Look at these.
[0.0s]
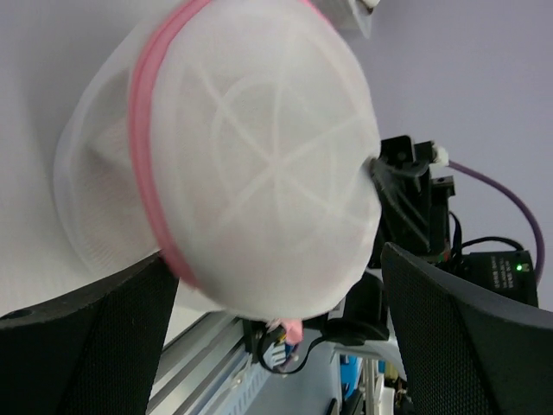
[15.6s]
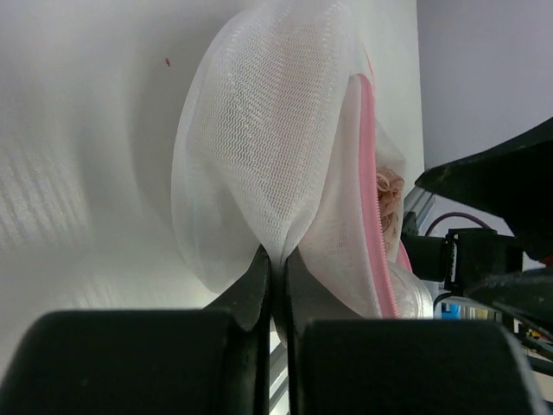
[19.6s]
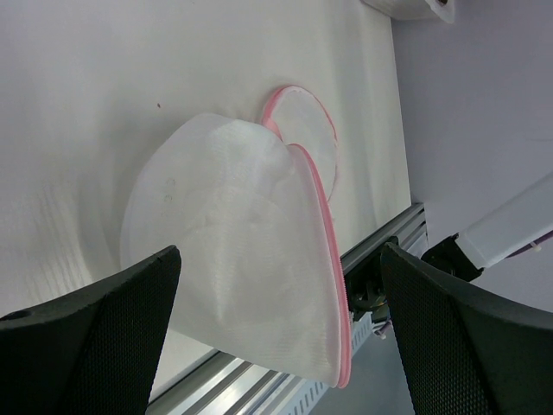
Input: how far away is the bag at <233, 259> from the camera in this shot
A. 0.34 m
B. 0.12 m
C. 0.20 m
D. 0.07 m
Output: C. 0.20 m
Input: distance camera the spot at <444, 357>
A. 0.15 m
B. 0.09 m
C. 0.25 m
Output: B. 0.09 m
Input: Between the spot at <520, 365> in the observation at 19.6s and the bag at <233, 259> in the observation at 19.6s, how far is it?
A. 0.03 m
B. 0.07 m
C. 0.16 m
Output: C. 0.16 m
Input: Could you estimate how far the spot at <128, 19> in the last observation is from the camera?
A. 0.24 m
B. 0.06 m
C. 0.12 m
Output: A. 0.24 m
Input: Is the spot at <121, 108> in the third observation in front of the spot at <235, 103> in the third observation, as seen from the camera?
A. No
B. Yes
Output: B. Yes
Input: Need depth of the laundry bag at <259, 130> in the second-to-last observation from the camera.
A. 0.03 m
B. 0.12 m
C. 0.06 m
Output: B. 0.12 m
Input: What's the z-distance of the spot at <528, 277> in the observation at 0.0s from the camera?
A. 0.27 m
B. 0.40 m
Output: A. 0.27 m
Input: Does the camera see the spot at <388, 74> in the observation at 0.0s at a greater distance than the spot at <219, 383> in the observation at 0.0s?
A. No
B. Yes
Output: B. Yes
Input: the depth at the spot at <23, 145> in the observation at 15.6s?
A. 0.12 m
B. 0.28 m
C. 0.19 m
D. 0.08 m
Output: A. 0.12 m
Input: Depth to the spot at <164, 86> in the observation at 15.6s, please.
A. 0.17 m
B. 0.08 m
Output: A. 0.17 m
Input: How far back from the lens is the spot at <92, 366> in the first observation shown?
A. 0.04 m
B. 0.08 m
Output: B. 0.08 m
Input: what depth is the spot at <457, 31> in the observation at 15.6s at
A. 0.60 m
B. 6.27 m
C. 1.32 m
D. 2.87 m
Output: A. 0.60 m
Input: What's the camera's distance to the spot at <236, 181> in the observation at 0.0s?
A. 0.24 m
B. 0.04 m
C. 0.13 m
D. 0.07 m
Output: C. 0.13 m
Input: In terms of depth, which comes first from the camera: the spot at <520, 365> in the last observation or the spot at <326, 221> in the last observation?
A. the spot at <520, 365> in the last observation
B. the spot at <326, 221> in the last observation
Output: A. the spot at <520, 365> in the last observation
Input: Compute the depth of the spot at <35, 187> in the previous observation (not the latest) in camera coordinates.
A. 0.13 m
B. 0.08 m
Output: A. 0.13 m
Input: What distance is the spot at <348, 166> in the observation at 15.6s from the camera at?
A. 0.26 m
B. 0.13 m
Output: B. 0.13 m
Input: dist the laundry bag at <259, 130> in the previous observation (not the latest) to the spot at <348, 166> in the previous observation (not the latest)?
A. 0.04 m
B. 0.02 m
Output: A. 0.04 m
